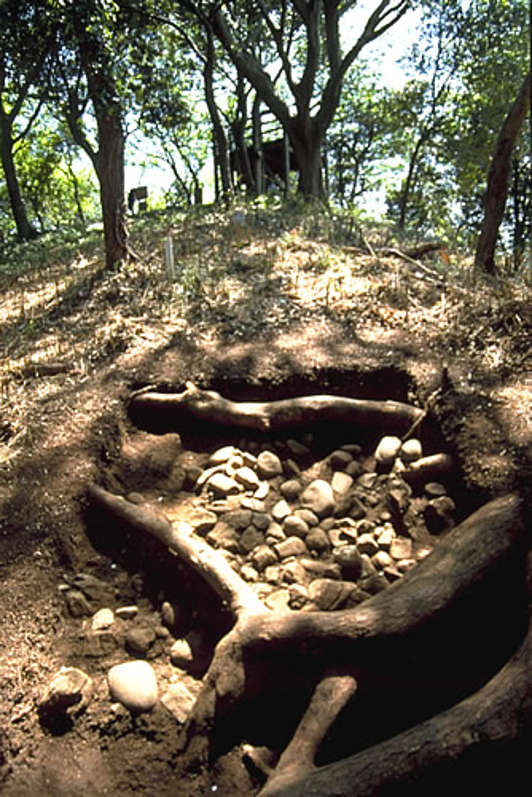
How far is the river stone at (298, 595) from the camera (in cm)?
266.0
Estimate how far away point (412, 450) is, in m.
3.389
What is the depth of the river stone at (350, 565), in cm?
280.5
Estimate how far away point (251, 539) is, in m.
3.047
